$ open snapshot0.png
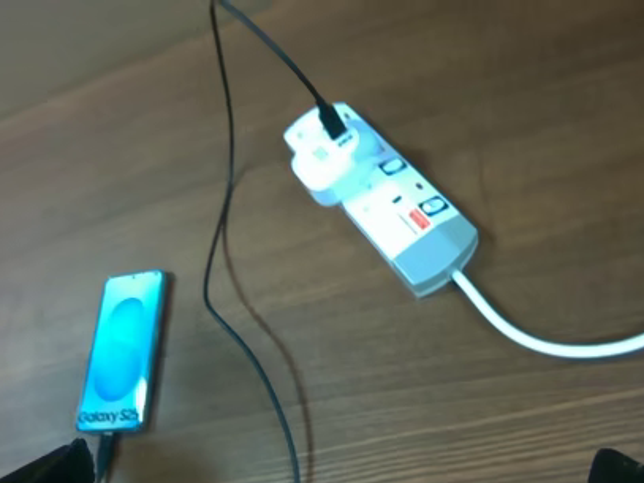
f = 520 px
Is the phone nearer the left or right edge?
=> Left
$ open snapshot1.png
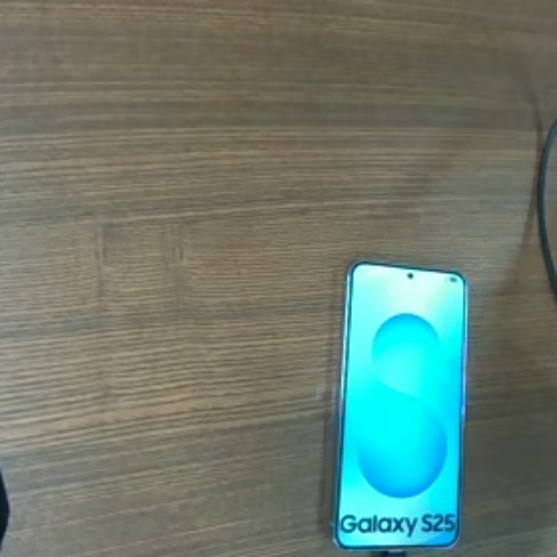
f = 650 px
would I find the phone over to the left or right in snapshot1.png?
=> Right
